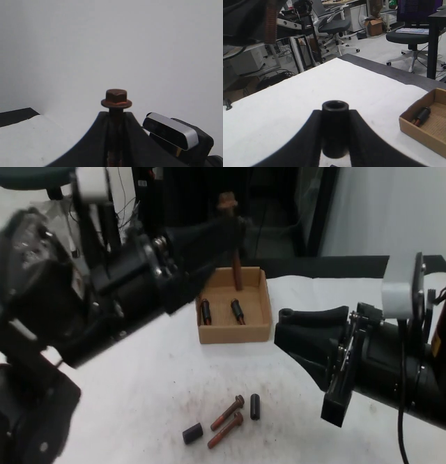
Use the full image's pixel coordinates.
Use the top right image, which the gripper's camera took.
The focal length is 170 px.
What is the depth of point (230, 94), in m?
1.982
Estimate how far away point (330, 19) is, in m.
2.997
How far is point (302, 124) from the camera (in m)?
0.494
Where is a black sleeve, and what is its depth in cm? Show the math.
Position in the image: (335, 139)
Edges: (335, 100), (335, 158)
Apparent size = 158 - 100 = 58 px
Real size ~ 3.7 cm
Depth = focal length * real size / apparent size = 170 * 3.7 / 58 = 10.8 cm
